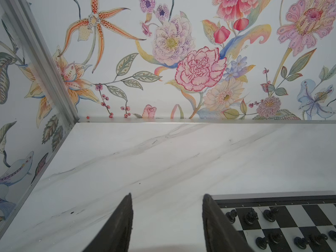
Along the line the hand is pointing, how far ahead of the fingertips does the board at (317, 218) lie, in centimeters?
10.5

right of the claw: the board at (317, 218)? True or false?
true

